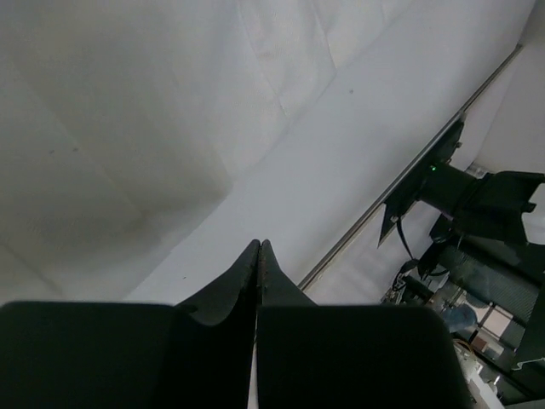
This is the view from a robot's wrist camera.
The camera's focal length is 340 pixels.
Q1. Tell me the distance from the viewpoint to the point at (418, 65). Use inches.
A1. Somewhere near 11.8 in.

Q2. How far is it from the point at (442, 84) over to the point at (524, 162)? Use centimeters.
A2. I get 45.4 cm.

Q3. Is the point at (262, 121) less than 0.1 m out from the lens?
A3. no

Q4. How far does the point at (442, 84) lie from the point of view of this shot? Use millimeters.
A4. It's roughly 370 mm from the lens.

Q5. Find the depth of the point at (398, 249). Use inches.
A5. Looks like 26.0 in.

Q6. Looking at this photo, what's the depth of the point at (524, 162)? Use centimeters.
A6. Its depth is about 68.1 cm.

